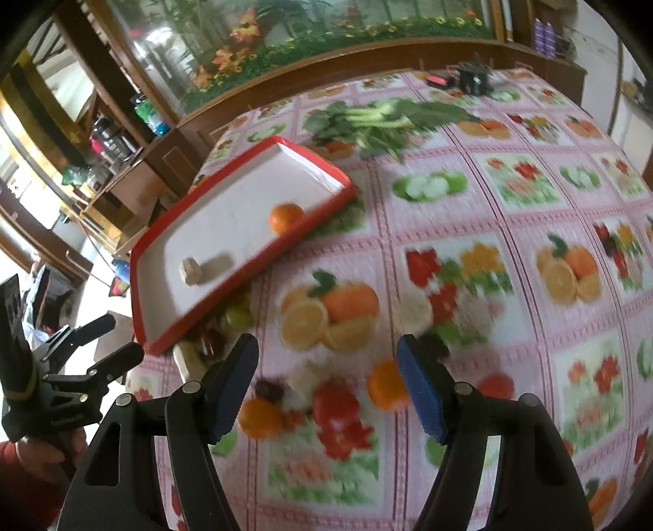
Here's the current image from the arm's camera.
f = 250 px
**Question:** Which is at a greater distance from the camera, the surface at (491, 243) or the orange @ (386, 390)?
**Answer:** The surface at (491, 243) is further.

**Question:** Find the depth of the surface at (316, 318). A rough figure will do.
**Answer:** Around 8 in.

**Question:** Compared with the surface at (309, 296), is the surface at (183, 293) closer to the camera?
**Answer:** Nope.

